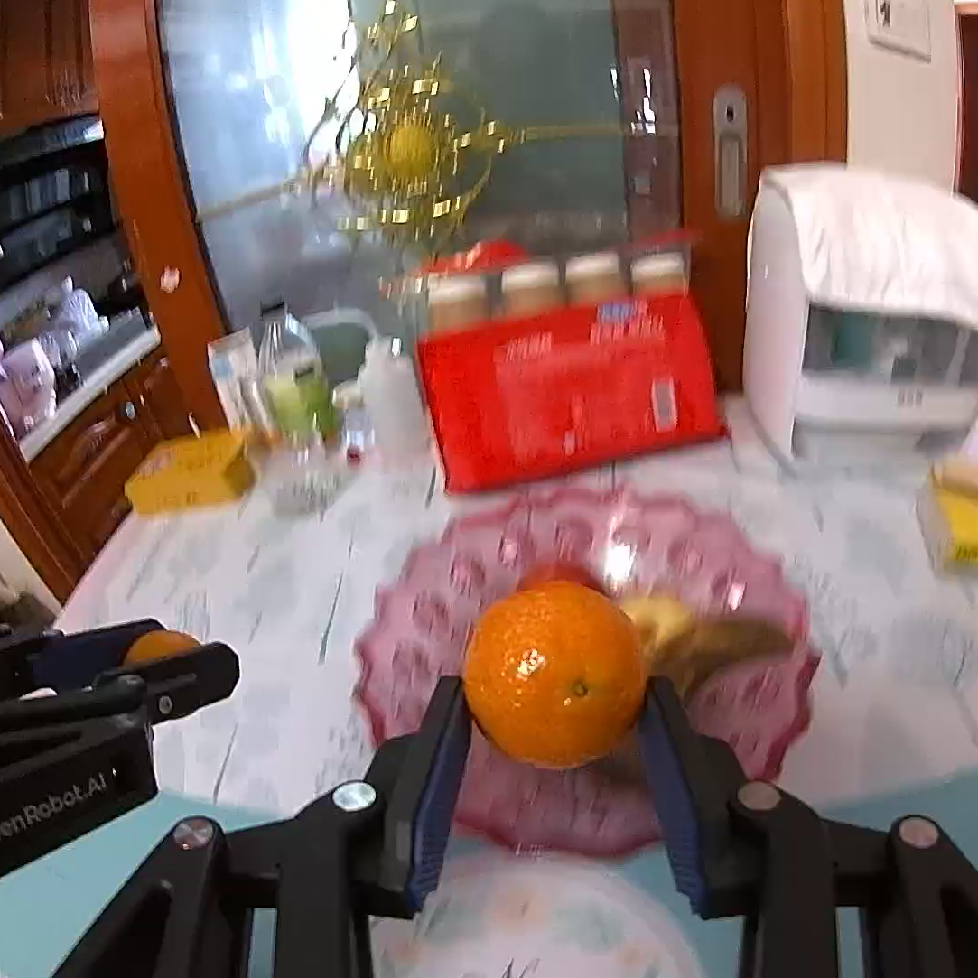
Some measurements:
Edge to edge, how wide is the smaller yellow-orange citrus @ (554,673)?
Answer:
It measures about 3.8 cm.
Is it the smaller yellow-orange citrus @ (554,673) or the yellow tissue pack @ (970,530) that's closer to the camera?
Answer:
The smaller yellow-orange citrus is in front.
